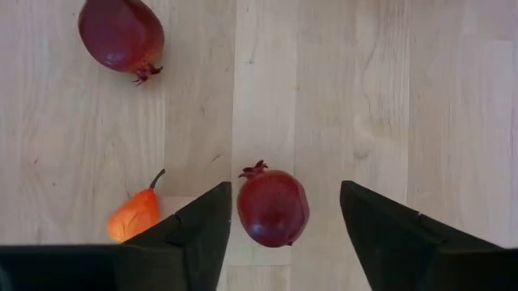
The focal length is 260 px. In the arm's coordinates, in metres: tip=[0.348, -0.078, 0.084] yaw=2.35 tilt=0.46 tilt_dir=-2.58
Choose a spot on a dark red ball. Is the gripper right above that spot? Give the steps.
Dark red ball: at (273, 207)
Where the gripper would land: (267, 183)
Error right in the image ≈ 0.003 m
Error up in the image ≈ -0.013 m
Image right, in the arm's axes = (cos(yaw), sin(yaw)) = (cos(2.35), sin(2.35)) = (-0.703, 0.711)
Image up, in the arm's axes = (-sin(yaw), cos(yaw)) = (-0.711, -0.703)
Move = error right × image right + error up × image up = 0.003 × (-0.703, 0.711) + (-0.013) × (-0.711, -0.703) = (0.007, 0.011) m
Target = tip + move = (0.348, -0.078) + (0.007, 0.011) = (0.355, -0.067) m
Distance to move = √(0.007² + 0.011²) = 0.013 m
Lined up (within 0.02 m)? 0.013 < 0.02, so yes
